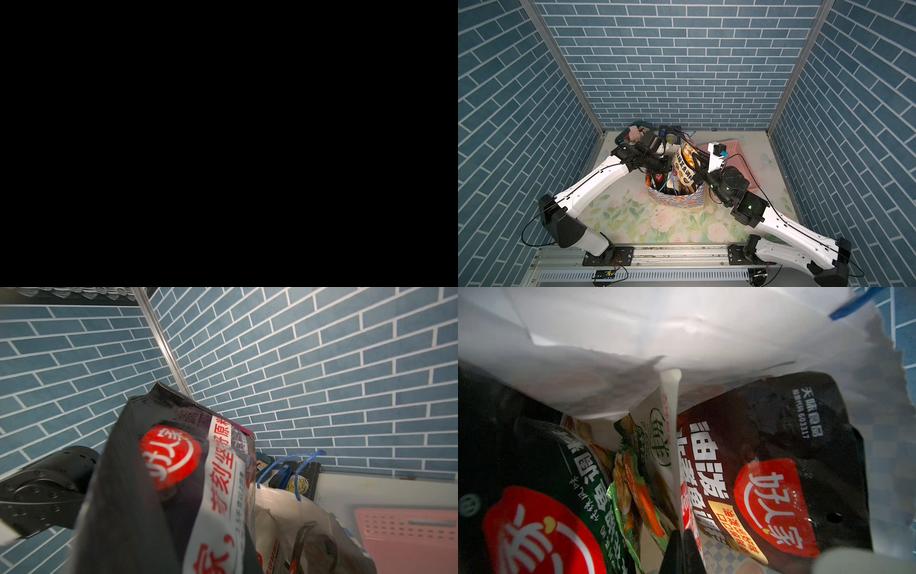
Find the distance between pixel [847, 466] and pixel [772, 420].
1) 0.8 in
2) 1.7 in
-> 2
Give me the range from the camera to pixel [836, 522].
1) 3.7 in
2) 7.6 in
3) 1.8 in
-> 1
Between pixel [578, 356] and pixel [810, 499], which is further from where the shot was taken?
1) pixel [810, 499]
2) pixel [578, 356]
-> 1
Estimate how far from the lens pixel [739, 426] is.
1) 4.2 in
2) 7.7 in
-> 1
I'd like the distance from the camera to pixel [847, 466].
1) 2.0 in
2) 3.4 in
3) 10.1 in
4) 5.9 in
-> 2
